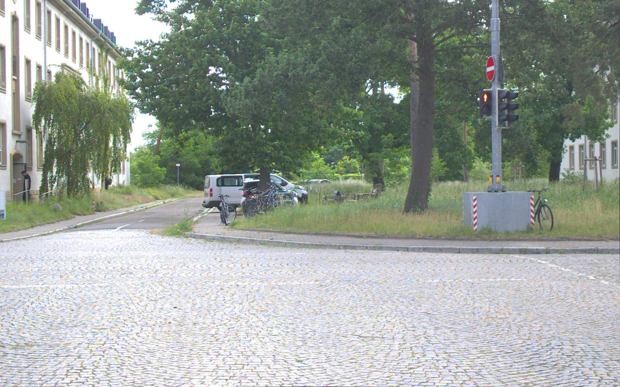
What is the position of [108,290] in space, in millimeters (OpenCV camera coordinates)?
(-2751, 1381, 15215)

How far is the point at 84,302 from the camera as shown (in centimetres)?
1371

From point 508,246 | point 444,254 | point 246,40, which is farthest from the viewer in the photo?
point 246,40

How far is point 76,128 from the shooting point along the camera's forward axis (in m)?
58.1

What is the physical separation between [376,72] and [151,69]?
1772 cm

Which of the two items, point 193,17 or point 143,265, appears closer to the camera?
point 143,265

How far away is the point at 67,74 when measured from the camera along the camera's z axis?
57.0 metres

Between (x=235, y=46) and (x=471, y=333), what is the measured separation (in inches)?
1336

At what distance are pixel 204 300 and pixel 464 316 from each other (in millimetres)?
3385

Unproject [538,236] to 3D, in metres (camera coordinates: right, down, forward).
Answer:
(5.23, 1.05, 25.11)

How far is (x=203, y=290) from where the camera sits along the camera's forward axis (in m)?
15.1

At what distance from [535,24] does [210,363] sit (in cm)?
2086

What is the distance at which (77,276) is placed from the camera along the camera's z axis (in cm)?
1733

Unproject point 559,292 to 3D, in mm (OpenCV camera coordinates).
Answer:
(3323, 1350, 14647)

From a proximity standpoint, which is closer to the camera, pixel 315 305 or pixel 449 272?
pixel 315 305

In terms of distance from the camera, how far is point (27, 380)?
832 cm

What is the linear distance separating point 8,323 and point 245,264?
759 centimetres

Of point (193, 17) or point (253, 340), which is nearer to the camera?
point (253, 340)

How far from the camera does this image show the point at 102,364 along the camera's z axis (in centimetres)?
893

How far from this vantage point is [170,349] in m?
9.80

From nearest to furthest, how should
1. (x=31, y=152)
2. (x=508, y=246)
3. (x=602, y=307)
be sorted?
(x=602, y=307) → (x=508, y=246) → (x=31, y=152)

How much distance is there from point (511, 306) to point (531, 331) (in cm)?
217

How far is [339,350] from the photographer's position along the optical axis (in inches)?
386
